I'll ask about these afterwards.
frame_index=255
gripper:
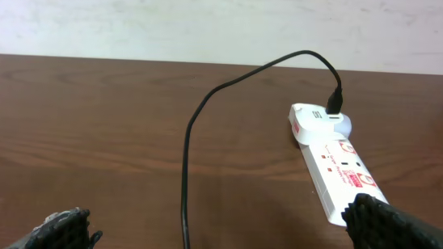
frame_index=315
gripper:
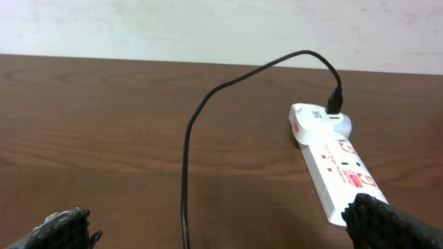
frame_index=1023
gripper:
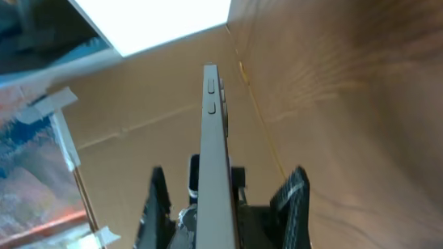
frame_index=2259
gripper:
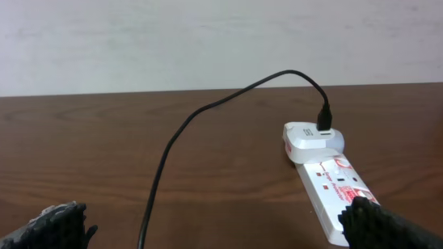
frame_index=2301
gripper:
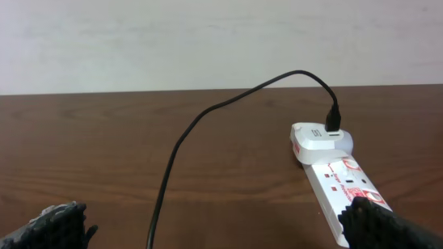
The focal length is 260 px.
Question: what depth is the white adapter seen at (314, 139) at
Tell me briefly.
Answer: About 32.8 cm from the camera.

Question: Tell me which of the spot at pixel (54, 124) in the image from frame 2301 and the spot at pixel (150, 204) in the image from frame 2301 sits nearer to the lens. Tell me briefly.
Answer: The spot at pixel (150, 204) in the image from frame 2301, it seems.

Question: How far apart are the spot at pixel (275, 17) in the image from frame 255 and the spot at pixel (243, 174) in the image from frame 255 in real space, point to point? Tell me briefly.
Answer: Somewhere around 36.9 cm.

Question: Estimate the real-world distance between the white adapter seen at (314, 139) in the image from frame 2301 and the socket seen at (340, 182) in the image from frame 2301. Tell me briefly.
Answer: They're about 5.7 cm apart.

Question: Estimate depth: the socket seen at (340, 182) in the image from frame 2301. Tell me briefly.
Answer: Estimated at 30.8 cm.

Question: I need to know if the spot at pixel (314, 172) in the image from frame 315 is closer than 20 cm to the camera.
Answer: no

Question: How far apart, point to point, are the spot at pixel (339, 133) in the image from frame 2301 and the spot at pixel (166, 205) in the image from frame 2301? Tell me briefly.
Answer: Looks like 23.4 cm.

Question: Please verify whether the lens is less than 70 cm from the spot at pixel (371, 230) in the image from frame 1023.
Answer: yes

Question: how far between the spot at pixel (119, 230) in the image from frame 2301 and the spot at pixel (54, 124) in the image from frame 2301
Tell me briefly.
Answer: That's roughly 32.8 cm.

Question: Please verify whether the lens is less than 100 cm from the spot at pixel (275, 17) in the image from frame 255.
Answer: yes

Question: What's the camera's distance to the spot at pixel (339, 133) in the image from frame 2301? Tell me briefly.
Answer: 33.8 cm or so.

